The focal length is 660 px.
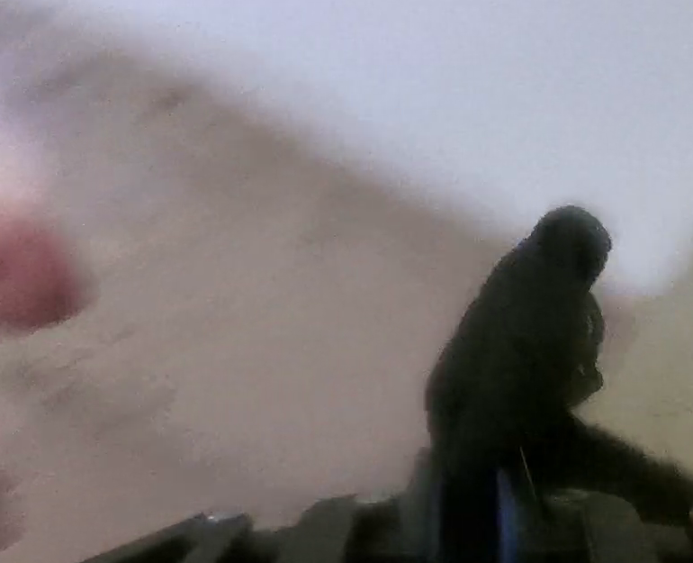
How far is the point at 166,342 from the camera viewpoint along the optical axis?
401mm

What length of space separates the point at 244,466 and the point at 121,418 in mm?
85

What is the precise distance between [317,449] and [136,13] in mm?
305

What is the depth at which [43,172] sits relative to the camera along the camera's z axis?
393mm

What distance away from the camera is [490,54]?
1.382 ft

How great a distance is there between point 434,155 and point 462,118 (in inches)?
1.22

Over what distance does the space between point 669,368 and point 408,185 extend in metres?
0.198

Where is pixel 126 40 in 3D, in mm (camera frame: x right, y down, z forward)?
(-145, -152, 397)

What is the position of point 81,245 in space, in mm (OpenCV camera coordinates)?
(-166, -23, 396)

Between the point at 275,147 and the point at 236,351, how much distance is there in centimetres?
12.8

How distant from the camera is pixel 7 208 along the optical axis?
0.388 m

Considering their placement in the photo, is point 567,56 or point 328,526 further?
point 567,56

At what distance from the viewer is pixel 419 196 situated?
0.429 m

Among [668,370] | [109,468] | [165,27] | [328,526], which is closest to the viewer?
[328,526]

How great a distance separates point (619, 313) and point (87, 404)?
360 millimetres

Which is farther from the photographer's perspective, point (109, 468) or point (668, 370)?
point (109, 468)

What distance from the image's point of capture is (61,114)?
0.391 metres

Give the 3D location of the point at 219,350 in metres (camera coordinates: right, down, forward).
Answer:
(-0.079, 0.042, 0.411)

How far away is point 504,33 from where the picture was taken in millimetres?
419

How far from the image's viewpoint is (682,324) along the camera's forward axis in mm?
368

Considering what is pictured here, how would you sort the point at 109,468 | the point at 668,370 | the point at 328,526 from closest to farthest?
the point at 328,526, the point at 668,370, the point at 109,468

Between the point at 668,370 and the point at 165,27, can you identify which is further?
the point at 165,27

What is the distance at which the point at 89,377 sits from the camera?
386 millimetres
